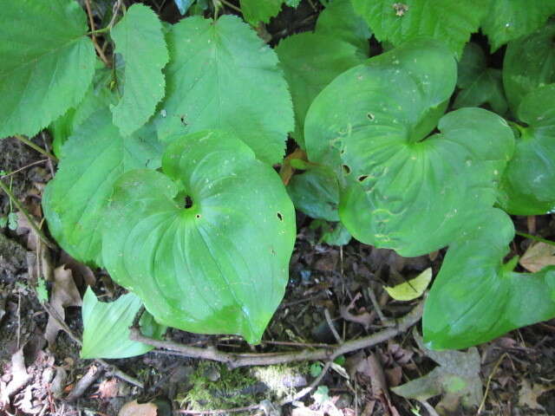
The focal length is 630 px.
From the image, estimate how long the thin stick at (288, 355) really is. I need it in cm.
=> 16.3cm end to end.
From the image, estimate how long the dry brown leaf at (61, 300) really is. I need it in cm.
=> 4.5cm end to end.
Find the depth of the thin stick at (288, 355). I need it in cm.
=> The thin stick at (288, 355) sits about 35.1cm away.
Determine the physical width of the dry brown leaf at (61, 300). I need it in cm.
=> About 1.8cm.
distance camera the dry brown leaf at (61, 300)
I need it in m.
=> It's about 0.367m away.
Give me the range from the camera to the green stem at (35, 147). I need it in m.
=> About 0.362m.
